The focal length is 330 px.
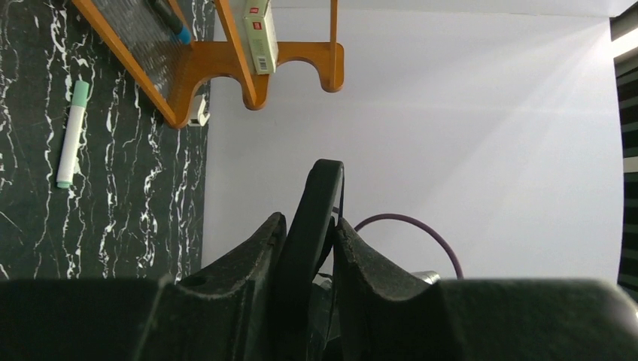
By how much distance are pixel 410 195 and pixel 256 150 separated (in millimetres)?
386

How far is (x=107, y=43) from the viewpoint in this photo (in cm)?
38.2

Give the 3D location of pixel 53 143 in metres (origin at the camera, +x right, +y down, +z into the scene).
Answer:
(-0.272, -0.042, 0.336)

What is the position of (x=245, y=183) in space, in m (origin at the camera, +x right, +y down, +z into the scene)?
(-0.165, -0.001, 0.799)

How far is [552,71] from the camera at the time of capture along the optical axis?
761mm

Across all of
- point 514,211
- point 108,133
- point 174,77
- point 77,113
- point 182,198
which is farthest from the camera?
point 514,211

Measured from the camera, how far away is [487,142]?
0.761 metres

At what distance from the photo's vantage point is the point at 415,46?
2.584ft

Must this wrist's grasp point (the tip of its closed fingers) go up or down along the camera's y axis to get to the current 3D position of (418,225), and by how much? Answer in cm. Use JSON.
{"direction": "down", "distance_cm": 8.0}

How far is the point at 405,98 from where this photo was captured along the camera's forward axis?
2.570ft

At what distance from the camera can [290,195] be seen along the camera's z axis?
0.793m

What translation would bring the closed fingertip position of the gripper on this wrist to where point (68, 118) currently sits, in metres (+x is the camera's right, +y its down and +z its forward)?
(-0.268, -0.090, 0.205)

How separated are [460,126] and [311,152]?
1.178ft

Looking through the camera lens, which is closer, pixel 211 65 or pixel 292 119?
pixel 211 65

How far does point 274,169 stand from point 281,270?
0.706 metres

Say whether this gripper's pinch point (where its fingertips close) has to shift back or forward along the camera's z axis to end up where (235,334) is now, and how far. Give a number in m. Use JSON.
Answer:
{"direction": "back", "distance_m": 0.091}

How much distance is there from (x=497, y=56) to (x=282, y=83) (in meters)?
0.523

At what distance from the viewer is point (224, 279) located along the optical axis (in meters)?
0.078

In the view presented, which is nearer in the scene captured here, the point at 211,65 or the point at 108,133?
the point at 108,133

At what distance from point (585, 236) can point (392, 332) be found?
920 mm

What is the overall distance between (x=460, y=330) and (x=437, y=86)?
836 millimetres

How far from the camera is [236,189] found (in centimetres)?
80.0

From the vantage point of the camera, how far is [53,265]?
1.119 ft

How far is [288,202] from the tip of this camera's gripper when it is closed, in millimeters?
646

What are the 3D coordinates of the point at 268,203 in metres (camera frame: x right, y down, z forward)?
(-0.108, 0.048, 0.795)

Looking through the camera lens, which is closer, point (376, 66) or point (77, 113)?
point (77, 113)

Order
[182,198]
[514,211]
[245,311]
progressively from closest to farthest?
[245,311] → [182,198] → [514,211]
